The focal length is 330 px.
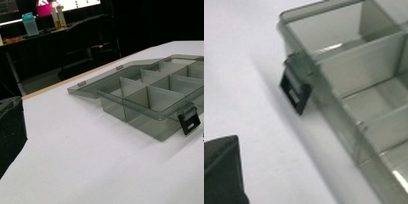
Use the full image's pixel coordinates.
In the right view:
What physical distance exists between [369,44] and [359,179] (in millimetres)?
80

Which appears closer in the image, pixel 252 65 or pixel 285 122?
pixel 285 122

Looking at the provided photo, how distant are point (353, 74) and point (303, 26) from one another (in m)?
0.046

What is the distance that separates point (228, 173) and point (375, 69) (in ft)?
0.490

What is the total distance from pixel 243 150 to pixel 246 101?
3.8 cm

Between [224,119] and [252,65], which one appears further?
[252,65]

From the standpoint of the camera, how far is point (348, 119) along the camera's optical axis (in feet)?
0.545

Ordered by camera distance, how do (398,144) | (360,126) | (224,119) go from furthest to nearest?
(224,119) → (398,144) → (360,126)

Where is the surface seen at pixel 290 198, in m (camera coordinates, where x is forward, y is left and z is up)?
(0.181, 0.008, -0.054)

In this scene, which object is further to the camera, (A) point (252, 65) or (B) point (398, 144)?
(A) point (252, 65)

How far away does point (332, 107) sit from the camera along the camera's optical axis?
0.185m

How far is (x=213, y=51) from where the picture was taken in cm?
25.5

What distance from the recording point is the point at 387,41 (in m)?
0.198

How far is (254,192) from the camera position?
0.604 feet

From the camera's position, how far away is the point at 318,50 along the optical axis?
0.242 metres

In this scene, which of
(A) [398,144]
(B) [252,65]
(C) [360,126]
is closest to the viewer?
(C) [360,126]

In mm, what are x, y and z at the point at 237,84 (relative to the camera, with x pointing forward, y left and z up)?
(234, 45, 11)

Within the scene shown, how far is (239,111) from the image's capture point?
0.219 m

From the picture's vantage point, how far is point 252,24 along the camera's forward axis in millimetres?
273

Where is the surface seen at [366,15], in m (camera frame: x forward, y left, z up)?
(0.232, -0.043, 0.061)

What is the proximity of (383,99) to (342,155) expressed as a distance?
0.052 meters

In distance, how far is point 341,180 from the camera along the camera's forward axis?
0.186m

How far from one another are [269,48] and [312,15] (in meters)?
0.052
